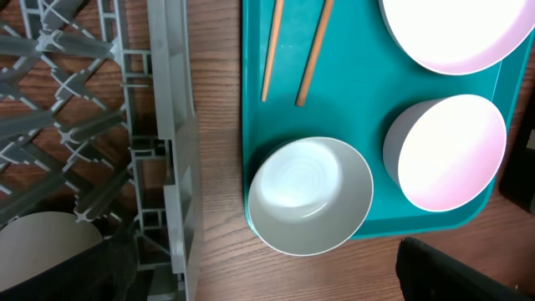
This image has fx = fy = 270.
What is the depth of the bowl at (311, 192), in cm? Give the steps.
Actual size ≈ 12.3 cm
Edge pixels: (248, 196), (372, 196)
Size in the image = 372 − 248 = 124 px
Depth = focal length × actual size ÷ size in the image = 270 × 12.3 ÷ 124 = 26.8 cm
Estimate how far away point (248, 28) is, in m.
0.231
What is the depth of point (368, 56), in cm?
26.8
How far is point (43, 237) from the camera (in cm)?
20.4
